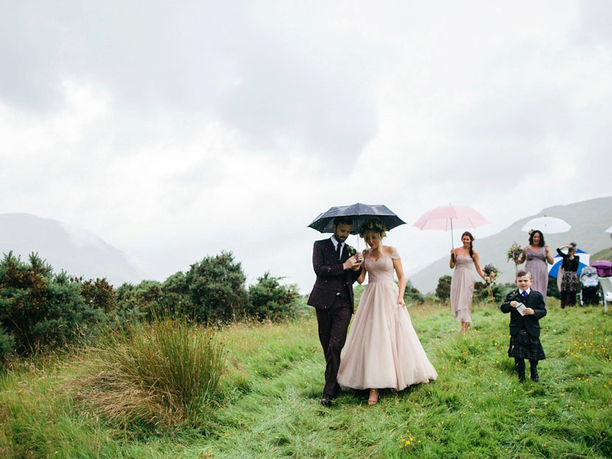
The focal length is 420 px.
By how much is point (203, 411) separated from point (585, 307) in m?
13.0

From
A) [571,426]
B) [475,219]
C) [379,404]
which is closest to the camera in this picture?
[571,426]

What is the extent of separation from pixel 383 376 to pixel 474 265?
5126mm

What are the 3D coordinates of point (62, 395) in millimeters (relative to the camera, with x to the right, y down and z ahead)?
(-3139, 2145, 5335)

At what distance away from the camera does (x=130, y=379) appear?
213 inches

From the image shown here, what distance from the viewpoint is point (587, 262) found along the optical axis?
16.8 m

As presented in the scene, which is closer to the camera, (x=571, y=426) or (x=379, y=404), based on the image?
(x=571, y=426)

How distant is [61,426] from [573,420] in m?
5.71

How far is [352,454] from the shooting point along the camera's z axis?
440 centimetres

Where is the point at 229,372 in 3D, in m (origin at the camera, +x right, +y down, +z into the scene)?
(-1.20, 2.24, 6.57)

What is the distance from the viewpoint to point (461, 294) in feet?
32.3

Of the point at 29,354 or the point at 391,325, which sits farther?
the point at 29,354

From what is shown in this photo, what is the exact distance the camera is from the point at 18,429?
4640 millimetres

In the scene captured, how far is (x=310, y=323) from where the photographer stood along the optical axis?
39.0 feet

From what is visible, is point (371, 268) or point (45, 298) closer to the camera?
point (371, 268)

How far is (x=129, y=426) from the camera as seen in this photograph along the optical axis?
493 centimetres

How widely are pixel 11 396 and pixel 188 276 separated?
344 inches

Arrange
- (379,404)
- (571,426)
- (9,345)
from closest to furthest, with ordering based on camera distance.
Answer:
(571,426), (379,404), (9,345)

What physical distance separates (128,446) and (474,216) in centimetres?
854

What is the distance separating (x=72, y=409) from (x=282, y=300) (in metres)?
9.89

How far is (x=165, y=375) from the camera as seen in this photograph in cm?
536

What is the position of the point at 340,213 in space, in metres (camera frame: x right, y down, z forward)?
(0.46, -0.20, 5.73)

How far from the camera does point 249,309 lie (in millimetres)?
14381
